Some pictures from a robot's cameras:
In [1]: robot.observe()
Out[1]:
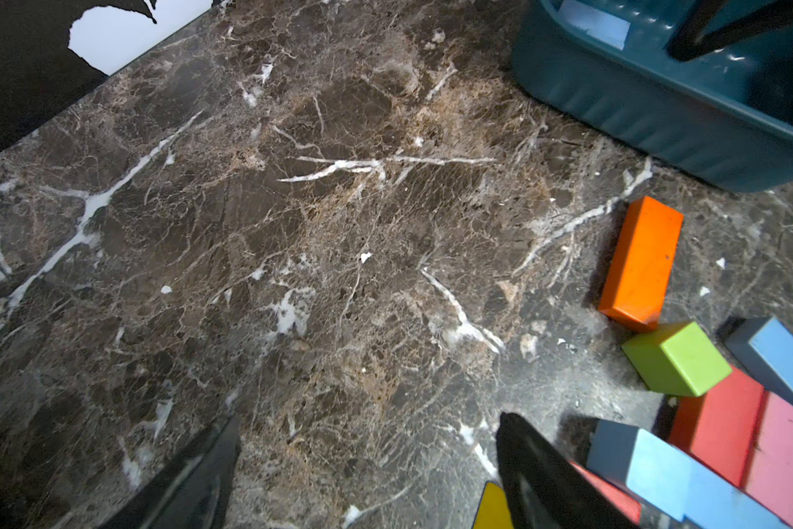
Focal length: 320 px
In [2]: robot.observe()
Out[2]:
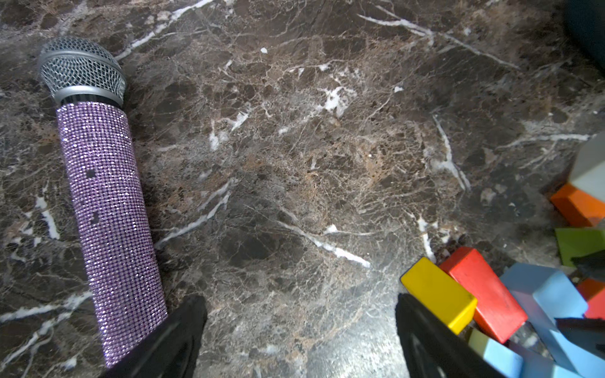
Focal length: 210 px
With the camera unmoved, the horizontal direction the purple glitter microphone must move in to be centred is right.
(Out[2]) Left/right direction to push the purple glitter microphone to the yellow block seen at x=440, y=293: right.
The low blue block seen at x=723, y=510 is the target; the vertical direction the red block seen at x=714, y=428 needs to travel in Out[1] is down.
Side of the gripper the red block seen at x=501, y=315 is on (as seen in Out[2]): right
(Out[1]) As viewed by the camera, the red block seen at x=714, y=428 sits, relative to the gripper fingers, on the right.
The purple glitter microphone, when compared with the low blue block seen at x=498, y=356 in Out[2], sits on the left.
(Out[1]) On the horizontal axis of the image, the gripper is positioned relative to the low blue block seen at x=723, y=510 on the left.
